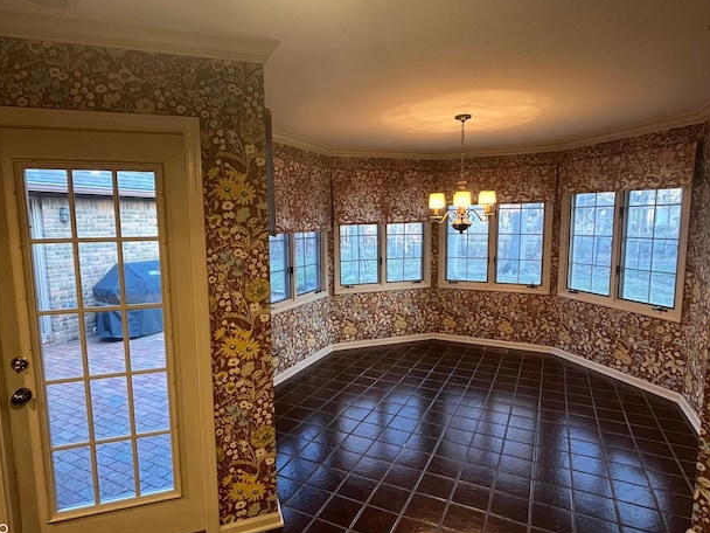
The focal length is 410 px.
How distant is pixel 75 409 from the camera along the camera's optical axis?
1.92m

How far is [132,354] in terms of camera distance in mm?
1971

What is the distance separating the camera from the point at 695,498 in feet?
6.95

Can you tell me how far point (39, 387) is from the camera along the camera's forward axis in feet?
6.14

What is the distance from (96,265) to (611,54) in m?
2.79

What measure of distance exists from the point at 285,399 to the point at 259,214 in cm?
232

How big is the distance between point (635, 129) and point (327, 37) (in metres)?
3.41

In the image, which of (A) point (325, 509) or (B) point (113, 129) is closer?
(B) point (113, 129)

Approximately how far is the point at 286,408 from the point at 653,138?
13.6 feet

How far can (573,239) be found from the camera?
481 centimetres

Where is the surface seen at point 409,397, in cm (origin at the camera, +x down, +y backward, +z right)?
(123, -383, 51)

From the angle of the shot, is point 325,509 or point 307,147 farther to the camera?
point 307,147

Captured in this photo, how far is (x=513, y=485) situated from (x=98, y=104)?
10.2 ft

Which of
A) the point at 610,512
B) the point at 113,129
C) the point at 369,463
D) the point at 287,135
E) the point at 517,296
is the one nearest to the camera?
the point at 113,129

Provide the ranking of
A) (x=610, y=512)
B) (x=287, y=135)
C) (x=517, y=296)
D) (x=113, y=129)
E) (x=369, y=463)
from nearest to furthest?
(x=113, y=129) → (x=610, y=512) → (x=369, y=463) → (x=287, y=135) → (x=517, y=296)

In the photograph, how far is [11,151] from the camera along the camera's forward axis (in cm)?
174

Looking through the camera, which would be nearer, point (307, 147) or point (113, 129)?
point (113, 129)

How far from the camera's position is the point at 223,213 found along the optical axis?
2.00 metres

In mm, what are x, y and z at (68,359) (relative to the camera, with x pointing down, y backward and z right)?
(434, -1894, -1339)

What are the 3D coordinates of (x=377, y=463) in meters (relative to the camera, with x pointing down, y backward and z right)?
(1.36, -2.83, 0.16)

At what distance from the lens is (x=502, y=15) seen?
1.75 m

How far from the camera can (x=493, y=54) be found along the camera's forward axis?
2.15 metres

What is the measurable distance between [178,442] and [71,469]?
48cm
